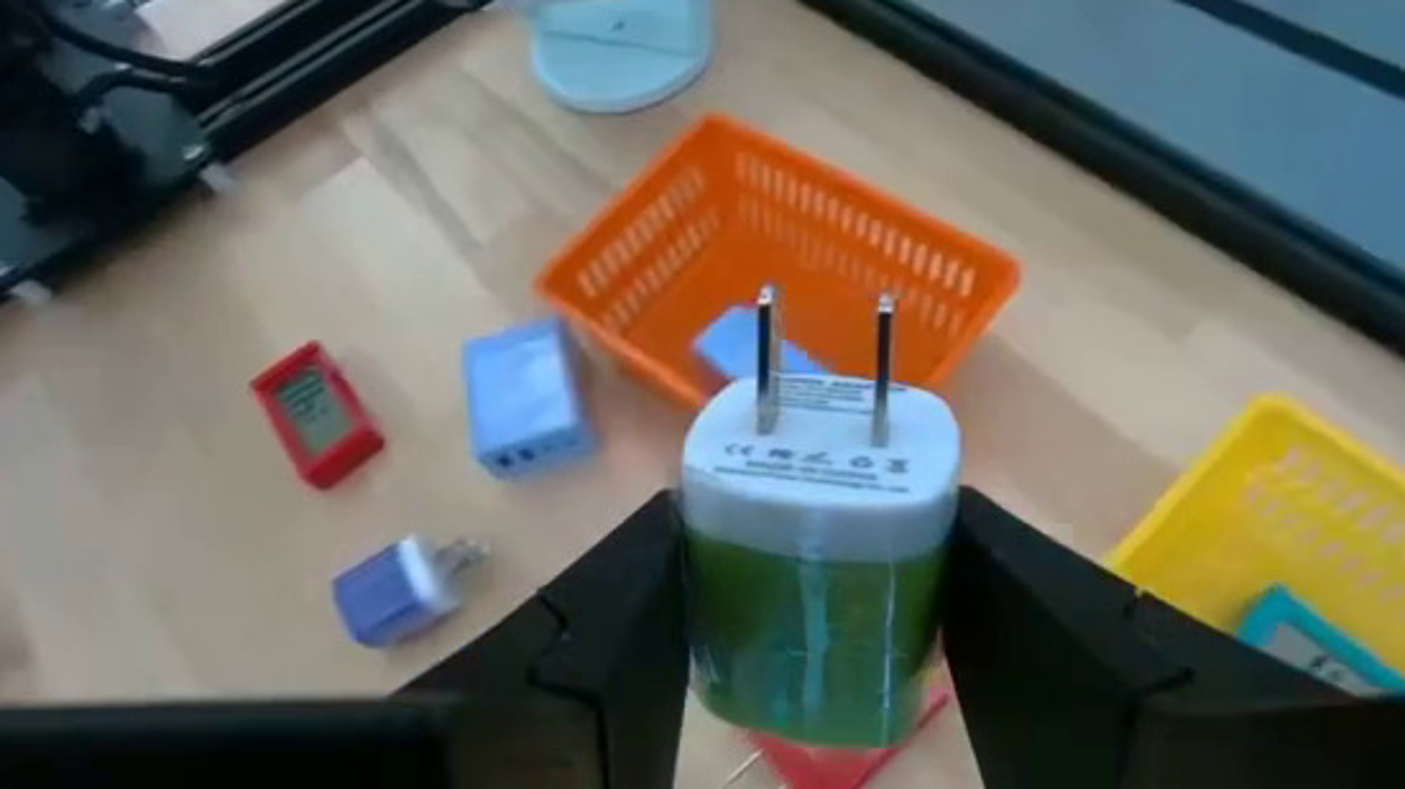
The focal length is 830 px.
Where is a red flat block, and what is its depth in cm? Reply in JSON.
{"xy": [320, 412], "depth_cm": 36.0}
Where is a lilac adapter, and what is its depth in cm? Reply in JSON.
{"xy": [519, 397], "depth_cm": 33.4}
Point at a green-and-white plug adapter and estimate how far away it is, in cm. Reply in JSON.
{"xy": [816, 557], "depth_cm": 8.6}
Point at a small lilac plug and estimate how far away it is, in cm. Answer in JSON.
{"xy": [402, 586], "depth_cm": 30.0}
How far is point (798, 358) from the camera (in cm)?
31.0
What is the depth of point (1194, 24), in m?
1.59
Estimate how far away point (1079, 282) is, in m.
0.36
